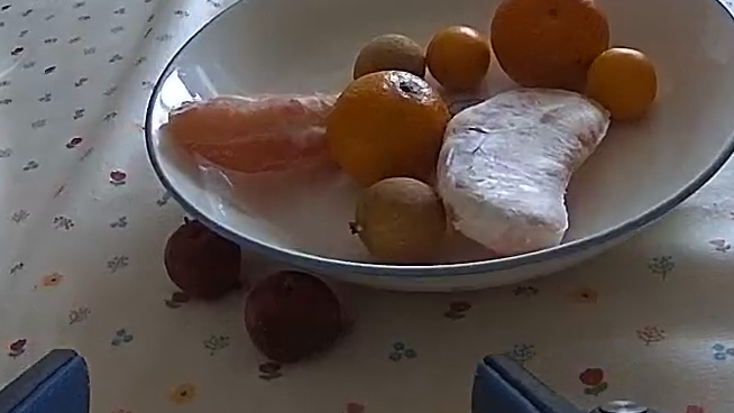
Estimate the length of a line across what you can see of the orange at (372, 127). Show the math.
Real size ≈ 3.7 cm
Opposite edges: (327, 127), (446, 127)
Size in pixels = 446 - 327 = 119 px
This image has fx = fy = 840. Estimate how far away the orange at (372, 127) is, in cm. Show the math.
Depth = focal length * real size / size in pixels = 840 * 3.7 / 119 = 26.1 cm
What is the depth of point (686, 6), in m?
0.271
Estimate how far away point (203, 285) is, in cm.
25.4
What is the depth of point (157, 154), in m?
0.259
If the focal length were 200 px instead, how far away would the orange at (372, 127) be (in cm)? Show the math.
Depth = focal length * real size / size in pixels = 200 * 3.7 / 119 = 6.2 cm
